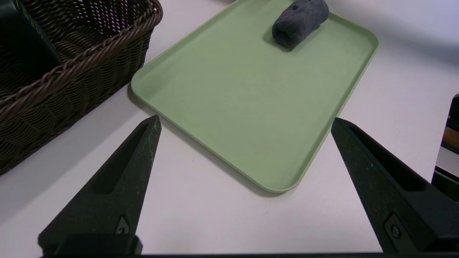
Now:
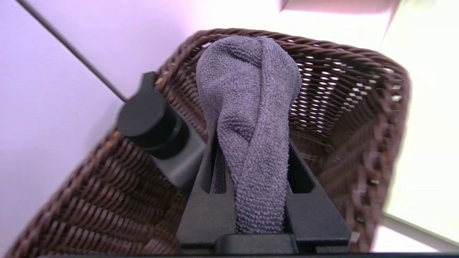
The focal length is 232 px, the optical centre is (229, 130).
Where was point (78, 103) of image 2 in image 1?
out of view
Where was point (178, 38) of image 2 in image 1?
out of view
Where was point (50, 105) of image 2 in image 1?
out of view
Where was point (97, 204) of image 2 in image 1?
out of view
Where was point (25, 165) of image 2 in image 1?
out of view
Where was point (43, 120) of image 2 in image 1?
out of view
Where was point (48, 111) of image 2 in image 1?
out of view
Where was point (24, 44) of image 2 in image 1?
out of view
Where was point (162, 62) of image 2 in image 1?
out of view
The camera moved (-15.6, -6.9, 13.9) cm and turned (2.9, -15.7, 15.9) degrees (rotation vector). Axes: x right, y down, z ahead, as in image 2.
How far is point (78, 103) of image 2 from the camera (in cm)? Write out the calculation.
In image 1: out of view, so can't triangulate
Depth: about 17.1 cm
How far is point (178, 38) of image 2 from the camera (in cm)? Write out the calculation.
In image 1: out of view, so can't triangulate
Depth: about 23.0 cm
